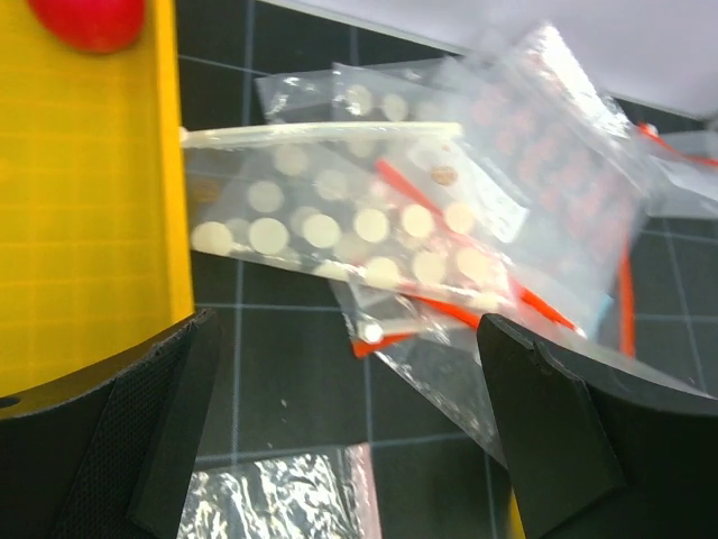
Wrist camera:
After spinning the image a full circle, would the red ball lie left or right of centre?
Left.
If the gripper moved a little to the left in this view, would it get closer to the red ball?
Yes.
